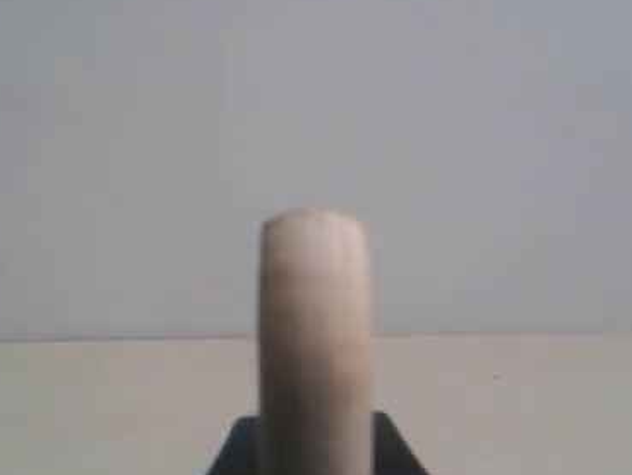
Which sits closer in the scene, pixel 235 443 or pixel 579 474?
pixel 235 443

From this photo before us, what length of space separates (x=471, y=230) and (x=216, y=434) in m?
0.187

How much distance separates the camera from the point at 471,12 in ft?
1.452

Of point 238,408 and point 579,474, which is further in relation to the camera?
point 238,408

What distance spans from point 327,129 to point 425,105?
0.180ft

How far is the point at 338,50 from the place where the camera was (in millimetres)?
451

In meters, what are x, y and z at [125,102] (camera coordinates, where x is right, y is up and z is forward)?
(-0.105, 0.075, 0.465)

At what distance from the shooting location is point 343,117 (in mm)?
467

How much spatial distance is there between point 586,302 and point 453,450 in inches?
5.97

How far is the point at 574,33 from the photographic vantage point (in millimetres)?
447

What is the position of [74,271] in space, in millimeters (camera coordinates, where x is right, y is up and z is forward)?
(-145, -21, 506)

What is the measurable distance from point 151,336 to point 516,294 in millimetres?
225

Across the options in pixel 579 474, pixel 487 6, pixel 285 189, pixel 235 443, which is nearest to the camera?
pixel 235 443

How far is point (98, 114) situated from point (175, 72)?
5.0cm

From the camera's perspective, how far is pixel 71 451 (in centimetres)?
42.1

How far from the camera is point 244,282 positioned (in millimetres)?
507

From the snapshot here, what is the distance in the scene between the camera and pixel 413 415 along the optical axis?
0.441 meters

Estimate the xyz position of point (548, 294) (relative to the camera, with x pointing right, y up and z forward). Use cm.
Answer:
(13.9, -3.4, 51.0)

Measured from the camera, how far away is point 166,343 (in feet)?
1.698

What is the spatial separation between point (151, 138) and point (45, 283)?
11.6 cm

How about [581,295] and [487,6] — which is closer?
[487,6]

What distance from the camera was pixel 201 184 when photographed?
1.586 feet

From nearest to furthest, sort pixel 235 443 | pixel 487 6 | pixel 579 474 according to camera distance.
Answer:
pixel 235 443, pixel 579 474, pixel 487 6
